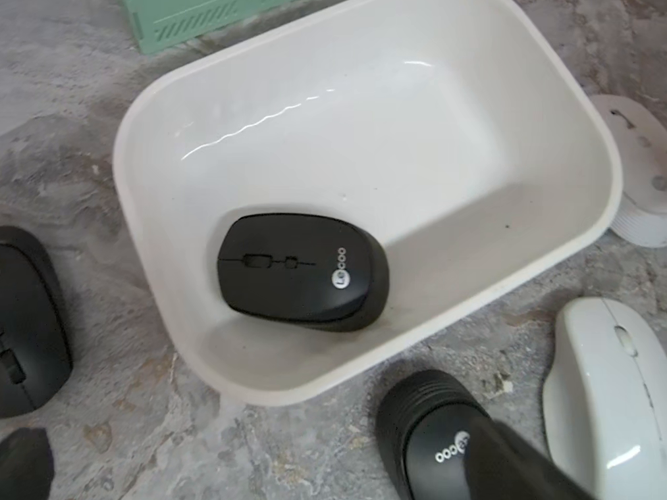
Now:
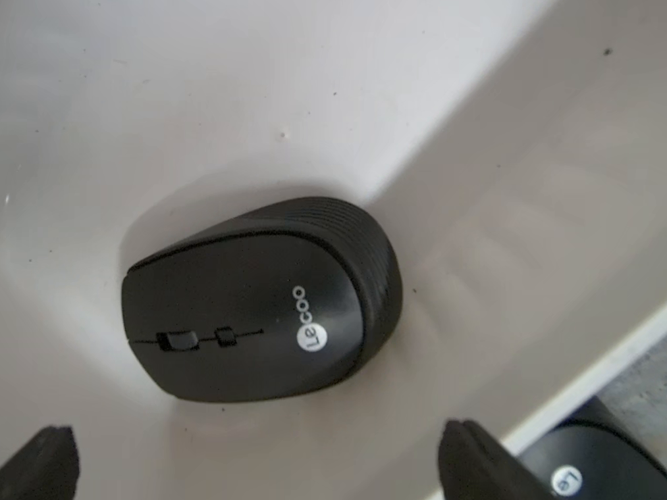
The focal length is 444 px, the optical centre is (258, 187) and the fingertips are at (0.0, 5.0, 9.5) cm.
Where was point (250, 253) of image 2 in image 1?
[322, 224]
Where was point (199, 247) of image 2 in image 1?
[291, 217]
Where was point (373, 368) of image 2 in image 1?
[358, 334]
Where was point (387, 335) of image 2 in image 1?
[378, 312]
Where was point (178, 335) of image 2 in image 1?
[259, 257]
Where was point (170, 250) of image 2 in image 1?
[273, 213]
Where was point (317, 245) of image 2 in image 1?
[358, 235]
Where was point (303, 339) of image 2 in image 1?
[335, 278]
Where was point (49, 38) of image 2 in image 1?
[257, 101]
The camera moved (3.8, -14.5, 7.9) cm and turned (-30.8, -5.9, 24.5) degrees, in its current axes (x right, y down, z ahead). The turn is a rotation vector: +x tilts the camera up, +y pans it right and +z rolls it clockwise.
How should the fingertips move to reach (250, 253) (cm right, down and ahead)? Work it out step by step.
Match in image 1: (322, 224)
Lens distortion: small
With the camera's turn undone = (322, 224) rotated by (30.8, 5.9, -24.5) degrees = (335, -72)
Disparity in y = -72 − 253 = -325 px
Pixels from centre = -72 − 187 = -259 px
Depth = (focal length × move down − pixels from centre × move ahead) ÷ disparity = (444 × (-14.5) − (-259) × 7.9) ÷ (-325) = (-6438 − (-2046.1)) ÷ (-325) = -4391.9 ÷ (-325) = 13.5 cm
Right of the camera = (x − centre x) × depth ÷ focal length = (250 − 258) × 13.5 ÷ 444 = -0.2 cm
Down from the camera = (y − centre y) × depth ÷ focal length = (253 − 187) × 13.5 ÷ 444 = 2.0 cm
Offset = (right, down, depth) − fingertips = (-0.2, 2.0, 13.5) − (0.0, 5.0, 9.5) = (-0.2, -3.0, 4.0) cm
Would the fingertips close on that exact spot? no
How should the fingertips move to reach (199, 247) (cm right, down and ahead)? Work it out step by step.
Match in image 1: (291, 217)
Lens distortion: small
With the camera's turn undone = (291, 217) rotated by (30.8, 5.9, -24.5) degrees = (299, -63)
Disparity in y = -63 − 247 = -310 px
Pixels from centre = -63 − 187 = -250 px
Depth = (focal length × move down − pixels from centre × move ahead) ÷ disparity = (444 × (-14.5) − (-250) × 7.9) ÷ (-310) = (-6438 − (-1975)) ÷ (-310) = -4463 ÷ (-310) = 14.4 cm
Right of the camera = (x − centre x) × depth ÷ focal length = (199 − 258) × 14.4 ÷ 444 = -1.9 cm
Down from the camera = (y − centre y) × depth ÷ focal length = (247 − 187) × 14.4 ÷ 444 = 1.9 cm
Offset = (right, down, depth) − fingertips = (-1.9, 1.9, 14.4) − (0.0, 5.0, 9.5) = (-1.9, -3.1, 4.9) cm
Would the fingertips close on that exact spot? no
